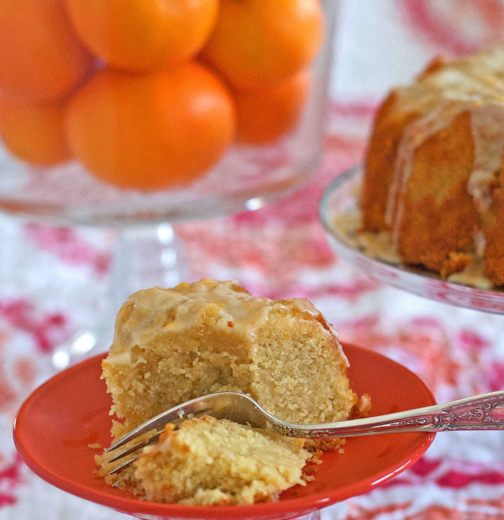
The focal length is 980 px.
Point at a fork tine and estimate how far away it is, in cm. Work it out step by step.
Position in the image: (156, 423)
Edge pixels: (105, 450), (209, 408)
Apparent span = √((209 - 105)² + (450 - 408)²) = 112 px
Real span ≈ 3.8 cm
Depth = focal length × real span / apparent span = 980 × 3.8 / 112 = 33.2 cm
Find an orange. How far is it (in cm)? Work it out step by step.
Position in the image: (151, 126)
Edge pixels: (68, 134), (233, 117)
Apparent span = √((233 - 68)² + (134 - 117)²) = 166 px
Real span ≈ 7.8 cm
Depth = focal length × real span / apparent span = 980 × 7.8 / 166 = 46.0 cm
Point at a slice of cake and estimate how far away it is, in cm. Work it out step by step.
Position in the image: (223, 358)
Edge pixels: (106, 358), (347, 364)
Apparent span = √((347 - 106)² + (364 - 358)²) = 241 px
Real span ≈ 8.5 cm
Depth = focal length × real span / apparent span = 980 × 8.5 / 241 = 34.6 cm
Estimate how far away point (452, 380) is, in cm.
51.4
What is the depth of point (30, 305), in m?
0.610
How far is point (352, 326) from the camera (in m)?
0.574
